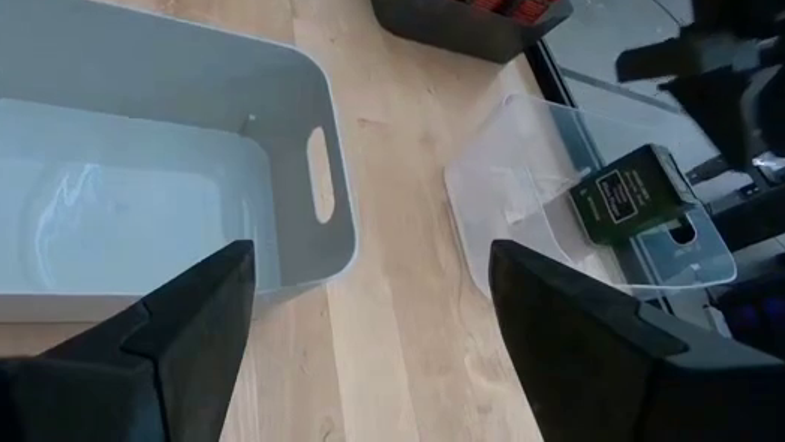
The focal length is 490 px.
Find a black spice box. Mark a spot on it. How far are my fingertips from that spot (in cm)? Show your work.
Where the fingertips would meet: pixel (371, 257), depth ≈ 10.9 cm
Black spice box: pixel (628, 195), depth ≈ 40.1 cm
Forward = object depth - fingertip depth = 40.1 - 10.9 = 29.2 cm
Right of the fingertips ≈ 24.3 cm
Down from the fingertips ≈ -0.1 cm
Distance = √(forward² + right² + down²) = √(29.2² + 24.3² + (-0.1)²) = 38.0 cm
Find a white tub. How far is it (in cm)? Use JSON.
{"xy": [81, 203], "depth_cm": 25.8}
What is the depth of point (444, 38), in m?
0.481
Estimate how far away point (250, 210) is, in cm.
30.0
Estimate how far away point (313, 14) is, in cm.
43.3
